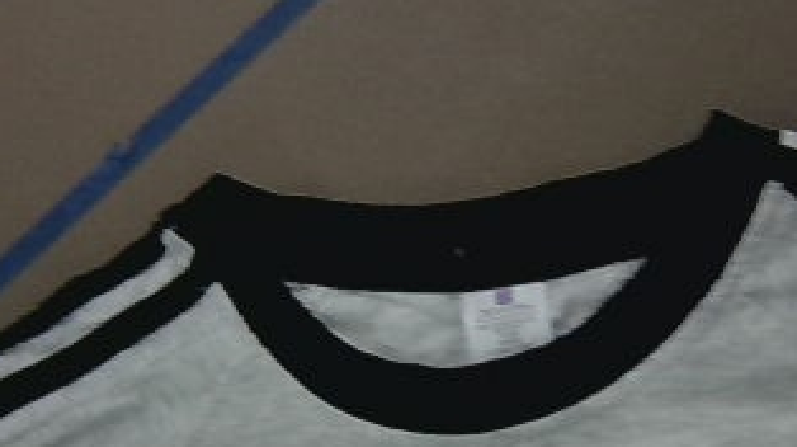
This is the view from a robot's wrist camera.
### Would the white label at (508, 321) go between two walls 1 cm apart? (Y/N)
N

